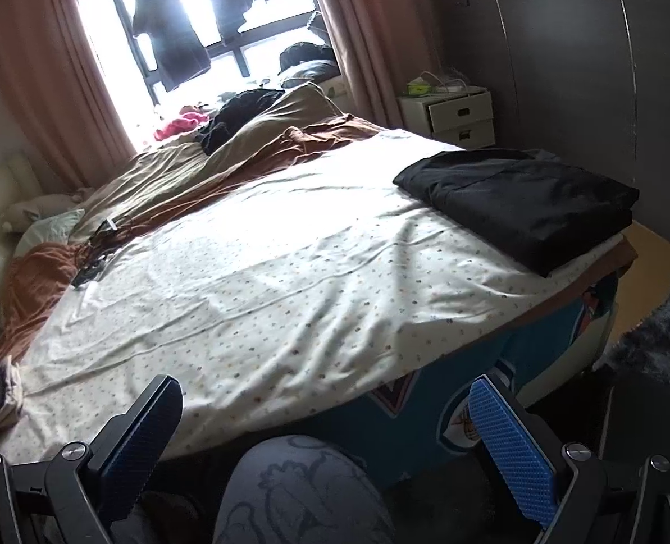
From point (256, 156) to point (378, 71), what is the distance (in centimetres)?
95.0

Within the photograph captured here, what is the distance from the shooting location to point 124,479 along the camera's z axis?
0.07 meters

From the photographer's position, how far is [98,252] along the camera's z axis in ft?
3.45

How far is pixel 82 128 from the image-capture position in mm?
1425

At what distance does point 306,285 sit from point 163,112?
2462 mm

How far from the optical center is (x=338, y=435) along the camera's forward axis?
42.6cm

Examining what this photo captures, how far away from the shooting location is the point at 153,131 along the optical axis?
5.860ft

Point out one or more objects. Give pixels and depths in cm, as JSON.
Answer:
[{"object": "dotted sheet", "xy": [263, 296], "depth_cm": 53.1}, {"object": "black garment", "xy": [522, 208], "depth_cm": 42.9}, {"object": "nightstand", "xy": [455, 115], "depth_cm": 152.7}]

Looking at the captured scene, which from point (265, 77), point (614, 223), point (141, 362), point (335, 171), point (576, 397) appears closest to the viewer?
point (614, 223)

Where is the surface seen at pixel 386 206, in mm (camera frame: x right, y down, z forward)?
(97, -123, 646)

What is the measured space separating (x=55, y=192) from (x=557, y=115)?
8.758ft

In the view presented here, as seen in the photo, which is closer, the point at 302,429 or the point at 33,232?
the point at 302,429

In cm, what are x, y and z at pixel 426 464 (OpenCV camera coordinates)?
(15.2, 31.1, 48.9)

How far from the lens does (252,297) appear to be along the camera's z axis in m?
0.54

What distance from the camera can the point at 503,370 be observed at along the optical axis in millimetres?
438

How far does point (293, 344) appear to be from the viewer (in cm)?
42.1

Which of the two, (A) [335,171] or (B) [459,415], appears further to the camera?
(A) [335,171]

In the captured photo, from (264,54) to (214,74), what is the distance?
0.43 meters
